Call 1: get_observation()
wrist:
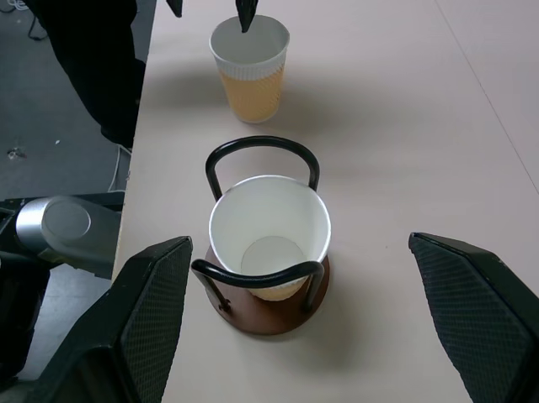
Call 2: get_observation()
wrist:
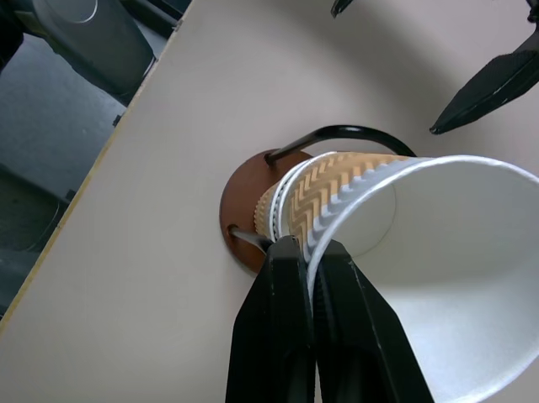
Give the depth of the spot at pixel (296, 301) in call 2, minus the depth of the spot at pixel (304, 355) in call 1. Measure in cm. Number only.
-18.3

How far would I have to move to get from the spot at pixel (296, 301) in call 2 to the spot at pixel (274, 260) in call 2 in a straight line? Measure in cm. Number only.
1.2

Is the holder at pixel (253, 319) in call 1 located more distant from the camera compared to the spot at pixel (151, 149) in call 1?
Nope

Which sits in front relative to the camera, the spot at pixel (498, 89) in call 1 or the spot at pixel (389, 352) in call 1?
spot at pixel (389, 352) in call 1

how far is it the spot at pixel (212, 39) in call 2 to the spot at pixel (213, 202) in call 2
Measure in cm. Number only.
13.1

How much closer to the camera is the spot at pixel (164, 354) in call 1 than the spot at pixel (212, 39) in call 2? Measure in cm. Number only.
18.9

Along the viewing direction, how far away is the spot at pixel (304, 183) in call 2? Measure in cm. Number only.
10.8

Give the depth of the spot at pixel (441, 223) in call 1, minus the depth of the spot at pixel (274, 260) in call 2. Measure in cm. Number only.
21.8

